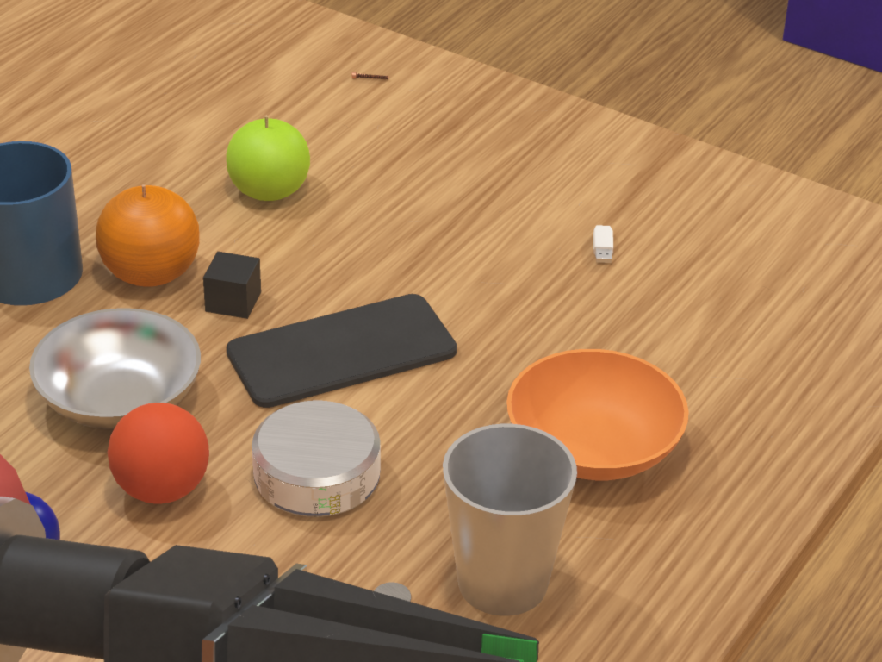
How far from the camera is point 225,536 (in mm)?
1293

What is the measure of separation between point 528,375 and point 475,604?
0.640 feet

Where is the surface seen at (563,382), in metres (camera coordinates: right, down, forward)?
(0.086, 0.036, 1.393)

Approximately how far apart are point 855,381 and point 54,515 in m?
0.58

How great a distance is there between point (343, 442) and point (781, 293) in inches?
15.38

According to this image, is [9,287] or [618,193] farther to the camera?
[618,193]

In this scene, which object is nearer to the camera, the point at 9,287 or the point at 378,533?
the point at 378,533

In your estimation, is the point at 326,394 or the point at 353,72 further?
the point at 353,72

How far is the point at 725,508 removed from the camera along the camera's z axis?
132.3cm

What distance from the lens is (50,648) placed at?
0.91 m

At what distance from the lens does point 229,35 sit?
1.78 metres

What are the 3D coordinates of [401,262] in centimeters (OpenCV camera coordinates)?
(-3.0, -5.3, 152.7)

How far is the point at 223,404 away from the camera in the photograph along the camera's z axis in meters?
1.39

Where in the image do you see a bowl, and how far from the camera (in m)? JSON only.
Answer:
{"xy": [602, 409], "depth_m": 1.392}

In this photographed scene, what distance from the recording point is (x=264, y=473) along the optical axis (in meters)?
1.30

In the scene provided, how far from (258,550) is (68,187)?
33.3 centimetres

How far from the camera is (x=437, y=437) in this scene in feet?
4.50

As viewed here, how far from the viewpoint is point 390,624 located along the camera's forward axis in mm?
890
